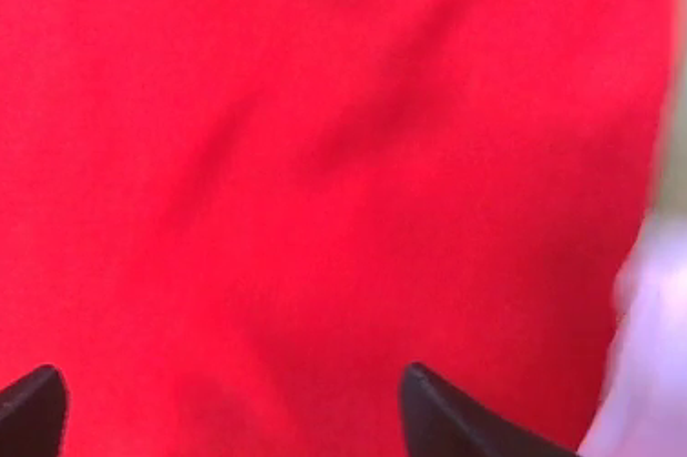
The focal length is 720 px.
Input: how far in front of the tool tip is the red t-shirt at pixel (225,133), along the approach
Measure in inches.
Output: 3.0 in
